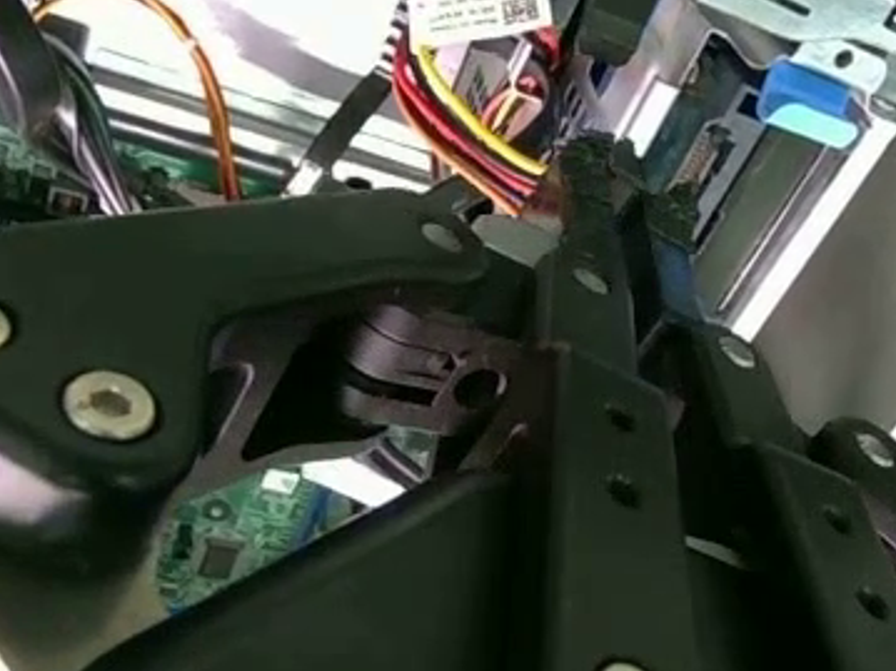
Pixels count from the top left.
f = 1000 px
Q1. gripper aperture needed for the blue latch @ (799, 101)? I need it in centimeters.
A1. 1.6 cm

